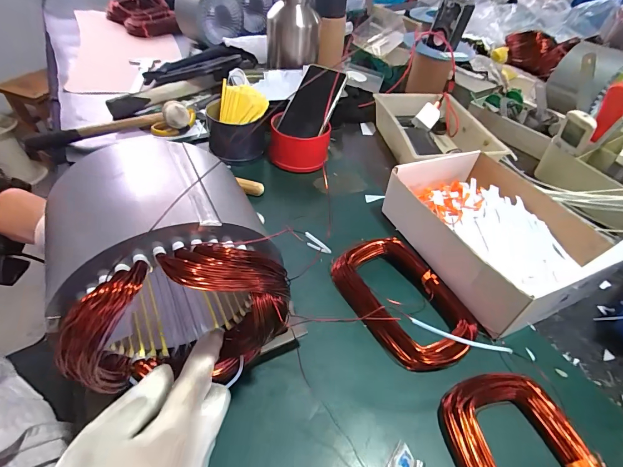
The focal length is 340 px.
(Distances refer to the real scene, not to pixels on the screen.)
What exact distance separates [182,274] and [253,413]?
0.618 ft

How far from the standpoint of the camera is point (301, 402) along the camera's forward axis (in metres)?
0.32

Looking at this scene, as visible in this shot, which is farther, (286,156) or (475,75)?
(475,75)

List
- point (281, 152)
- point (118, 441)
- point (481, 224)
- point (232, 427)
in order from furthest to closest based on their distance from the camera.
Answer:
point (281, 152) > point (481, 224) > point (232, 427) > point (118, 441)

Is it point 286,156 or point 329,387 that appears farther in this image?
point 286,156

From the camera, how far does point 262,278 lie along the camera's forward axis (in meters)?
0.21

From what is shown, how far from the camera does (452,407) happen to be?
0.32 metres

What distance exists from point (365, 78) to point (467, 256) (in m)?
0.59

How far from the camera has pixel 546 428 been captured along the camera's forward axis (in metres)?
0.31

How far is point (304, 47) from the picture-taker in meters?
0.79

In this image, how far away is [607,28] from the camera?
1055mm

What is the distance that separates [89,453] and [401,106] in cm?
73.2

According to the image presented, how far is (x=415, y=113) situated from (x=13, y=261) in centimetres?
70.5

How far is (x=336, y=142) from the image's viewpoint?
697 mm

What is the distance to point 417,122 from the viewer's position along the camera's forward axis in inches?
28.39

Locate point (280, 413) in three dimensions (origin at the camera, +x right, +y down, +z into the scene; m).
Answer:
(-0.029, 0.167, 0.316)

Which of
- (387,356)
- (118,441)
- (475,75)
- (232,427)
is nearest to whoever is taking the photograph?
(118,441)

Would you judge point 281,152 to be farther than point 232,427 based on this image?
Yes

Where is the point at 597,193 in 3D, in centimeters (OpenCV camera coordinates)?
(44.3, -6.2, 52.7)

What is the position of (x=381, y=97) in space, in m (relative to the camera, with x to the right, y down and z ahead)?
(0.148, -0.287, 0.717)

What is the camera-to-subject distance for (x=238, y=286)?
0.671 ft

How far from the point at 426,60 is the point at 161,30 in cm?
84.0

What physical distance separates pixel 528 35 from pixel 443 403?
1140mm
